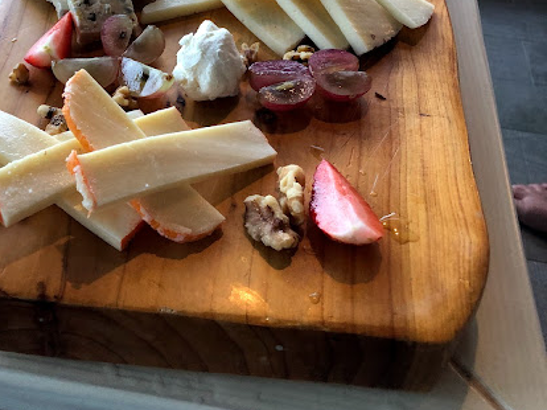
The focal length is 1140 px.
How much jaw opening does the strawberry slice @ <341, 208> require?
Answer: about 0.023 m
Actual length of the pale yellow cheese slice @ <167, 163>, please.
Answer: about 0.085 m
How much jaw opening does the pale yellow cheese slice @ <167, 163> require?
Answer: about 0.021 m
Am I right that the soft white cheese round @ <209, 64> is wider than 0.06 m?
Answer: no
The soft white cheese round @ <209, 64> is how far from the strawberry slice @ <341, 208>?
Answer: about 0.108 m
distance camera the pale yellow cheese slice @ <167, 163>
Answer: about 0.500 m
